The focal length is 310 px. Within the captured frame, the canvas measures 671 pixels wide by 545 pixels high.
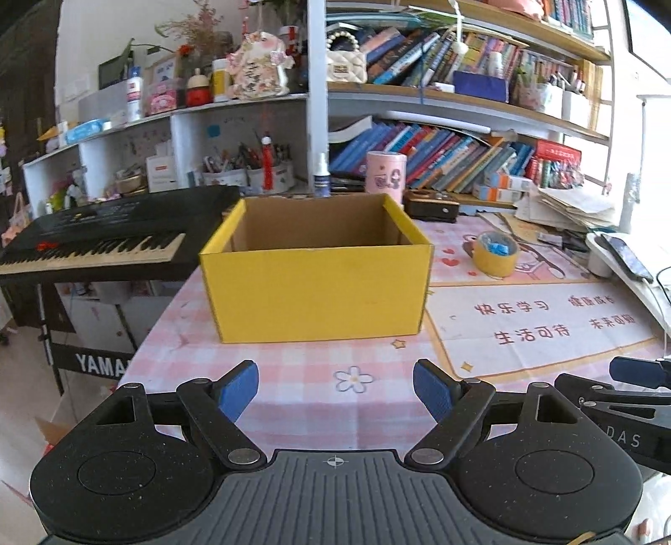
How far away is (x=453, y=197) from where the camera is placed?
2.388 feet

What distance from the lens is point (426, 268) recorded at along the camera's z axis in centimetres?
31.7

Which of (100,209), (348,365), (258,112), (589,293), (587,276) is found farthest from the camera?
(258,112)

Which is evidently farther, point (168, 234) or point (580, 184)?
point (580, 184)

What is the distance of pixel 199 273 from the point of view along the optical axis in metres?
0.496

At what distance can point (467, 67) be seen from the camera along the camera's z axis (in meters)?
0.643

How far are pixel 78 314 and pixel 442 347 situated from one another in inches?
56.02

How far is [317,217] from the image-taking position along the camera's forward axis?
0.489 meters

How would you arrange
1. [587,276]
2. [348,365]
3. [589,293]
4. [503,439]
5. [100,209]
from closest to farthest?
[503,439] < [348,365] < [589,293] < [587,276] < [100,209]

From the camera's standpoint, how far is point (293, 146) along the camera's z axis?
92.3 centimetres

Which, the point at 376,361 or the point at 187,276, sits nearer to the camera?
the point at 376,361

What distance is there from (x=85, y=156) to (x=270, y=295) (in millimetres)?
975

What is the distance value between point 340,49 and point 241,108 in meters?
0.433

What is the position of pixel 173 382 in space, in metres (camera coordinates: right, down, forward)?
(-0.175, 0.100, 0.293)

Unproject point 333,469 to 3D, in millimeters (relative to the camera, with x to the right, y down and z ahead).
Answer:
(-1, 36, 56)

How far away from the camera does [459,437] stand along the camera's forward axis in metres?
0.065

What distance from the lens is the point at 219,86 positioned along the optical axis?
0.644 m

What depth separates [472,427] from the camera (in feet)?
0.225

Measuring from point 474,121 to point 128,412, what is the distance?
3.416ft

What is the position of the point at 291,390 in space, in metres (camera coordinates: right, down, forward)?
(-0.045, 0.099, 0.294)

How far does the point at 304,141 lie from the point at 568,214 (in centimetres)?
80.3

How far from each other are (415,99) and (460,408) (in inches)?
32.28

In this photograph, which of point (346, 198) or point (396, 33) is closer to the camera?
point (346, 198)
